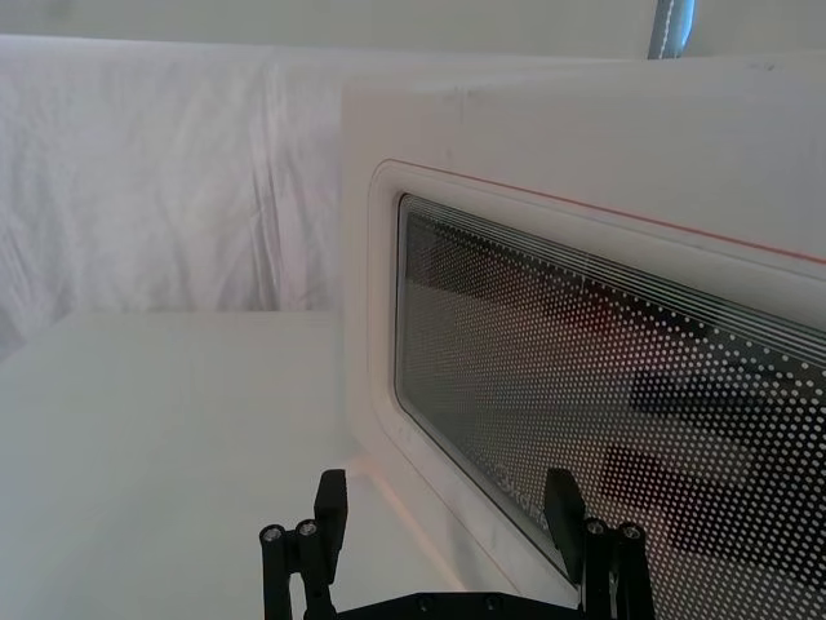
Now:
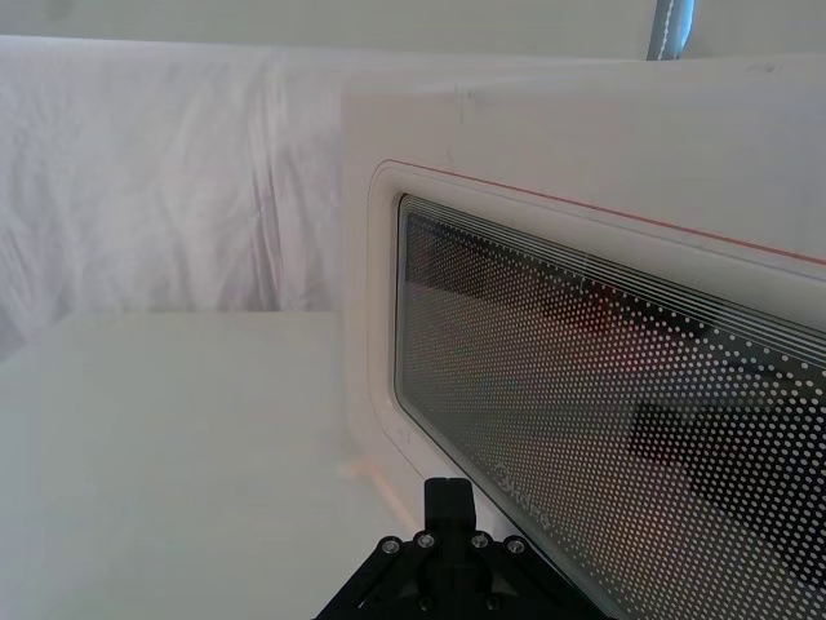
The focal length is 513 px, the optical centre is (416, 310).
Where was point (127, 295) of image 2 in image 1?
[126, 294]
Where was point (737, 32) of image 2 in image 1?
[738, 33]
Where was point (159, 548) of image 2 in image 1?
[158, 549]
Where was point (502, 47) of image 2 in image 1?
[503, 47]
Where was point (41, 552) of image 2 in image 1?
[40, 553]
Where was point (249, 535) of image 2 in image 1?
[249, 536]
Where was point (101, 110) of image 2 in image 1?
[101, 109]
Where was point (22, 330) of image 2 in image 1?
[21, 329]
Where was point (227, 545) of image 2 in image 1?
[227, 547]
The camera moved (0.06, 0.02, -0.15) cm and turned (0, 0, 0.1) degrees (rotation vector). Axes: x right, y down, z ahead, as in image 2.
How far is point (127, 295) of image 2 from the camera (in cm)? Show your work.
Match in image 1: (126, 294)
Lens distortion: small
With the camera's turn undone = (126, 294) rotated by (0, 0, -0.1) degrees = (126, 295)
Shift in x = 126 - 127 = -1 px, too small to triangulate
Estimated depth ~ 67.6 cm
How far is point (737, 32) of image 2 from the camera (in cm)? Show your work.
Match in image 1: (738, 33)
Lens distortion: small
With the camera's turn undone = (738, 33) rotated by (0, 0, -0.1) degrees = (738, 32)
Shift in x = 738 - 737 = 1 px, too small to triangulate
Estimated depth ~ 86.9 cm
